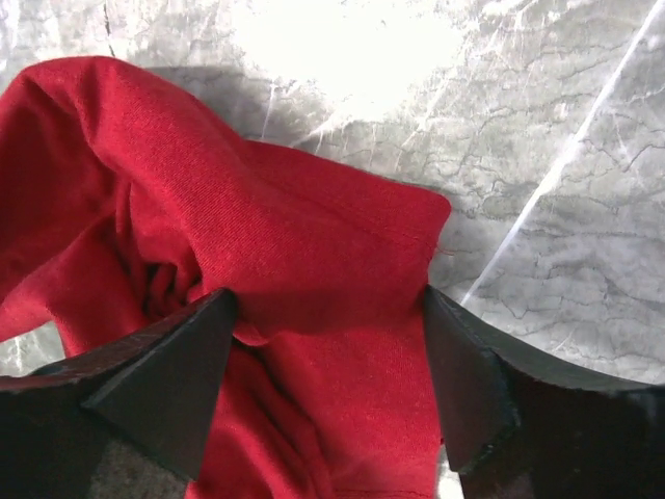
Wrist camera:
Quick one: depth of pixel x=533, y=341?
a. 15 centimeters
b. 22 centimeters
a
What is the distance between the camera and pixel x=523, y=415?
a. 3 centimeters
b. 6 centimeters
b
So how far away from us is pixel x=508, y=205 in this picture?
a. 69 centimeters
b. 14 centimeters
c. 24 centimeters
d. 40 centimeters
b
